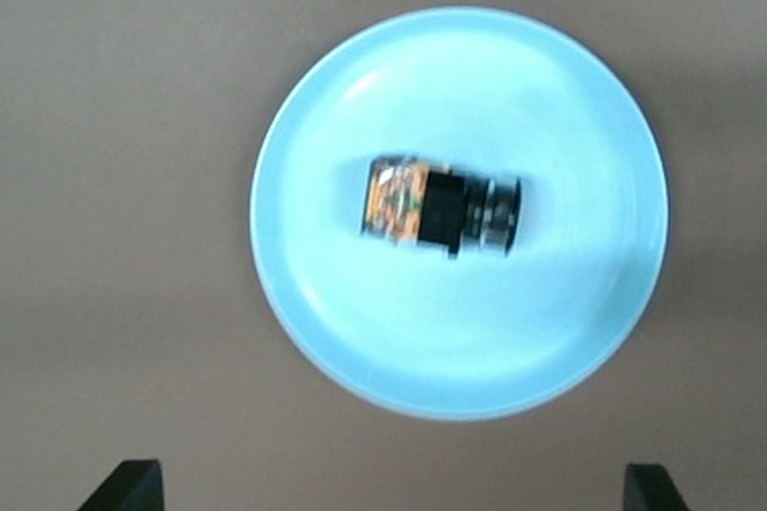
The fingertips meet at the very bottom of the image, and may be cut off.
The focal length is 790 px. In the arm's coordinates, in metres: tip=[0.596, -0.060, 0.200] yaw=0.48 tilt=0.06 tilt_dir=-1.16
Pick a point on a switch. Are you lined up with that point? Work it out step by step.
Switch: pixel (441, 209)
Where the gripper would land: (422, 280)
Error right in the image ≈ 0.010 m
Error up in the image ≈ 0.038 m
Image right, in the arm's axes = (cos(yaw), sin(yaw)) = (cos(0.48), sin(0.48)) = (0.887, 0.462)
Image up, in the arm's axes = (-sin(yaw), cos(yaw)) = (-0.462, 0.887)
Move = error right * image right + error up * image up = 0.010 * (0.887, 0.462) + 0.038 * (-0.462, 0.887) = (-0.009, 0.038) m
New position = tip + move = (0.596, -0.060) + (-0.009, 0.038) = (0.587, -0.022) m
Distance to move = sqrt((-0.009)^2 + 0.038^2) = 0.039 m
Lined up (within 0.02 m)? 0.039 >= 0.02, so no
